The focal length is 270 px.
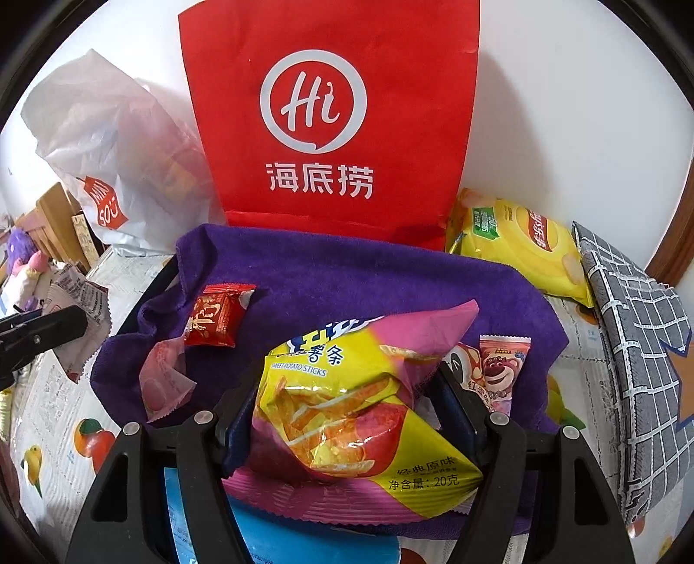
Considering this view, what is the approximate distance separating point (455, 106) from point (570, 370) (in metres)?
0.23

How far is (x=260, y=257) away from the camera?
25.5cm

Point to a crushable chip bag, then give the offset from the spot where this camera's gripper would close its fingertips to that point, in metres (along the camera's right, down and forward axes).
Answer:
(347, 403), offset (-0.003, -0.005, -0.055)

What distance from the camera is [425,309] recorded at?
0.22m

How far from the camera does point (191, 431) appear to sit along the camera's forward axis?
6.2cm

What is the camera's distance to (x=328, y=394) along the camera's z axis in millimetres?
74

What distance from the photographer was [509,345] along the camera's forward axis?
160 mm

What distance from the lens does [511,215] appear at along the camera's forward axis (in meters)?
0.24

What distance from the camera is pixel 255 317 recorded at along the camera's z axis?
216 mm

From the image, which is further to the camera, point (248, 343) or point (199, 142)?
point (199, 142)

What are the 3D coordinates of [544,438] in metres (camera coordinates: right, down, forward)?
(0.063, 0.047, 0.061)

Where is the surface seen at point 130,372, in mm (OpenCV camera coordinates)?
(-189, 65, 162)

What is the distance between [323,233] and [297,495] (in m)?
0.21

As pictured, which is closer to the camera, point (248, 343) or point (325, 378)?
point (325, 378)

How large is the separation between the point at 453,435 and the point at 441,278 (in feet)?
0.53

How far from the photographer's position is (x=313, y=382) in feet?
0.25

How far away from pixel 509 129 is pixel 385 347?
0.980 feet

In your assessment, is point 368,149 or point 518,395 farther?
point 368,149
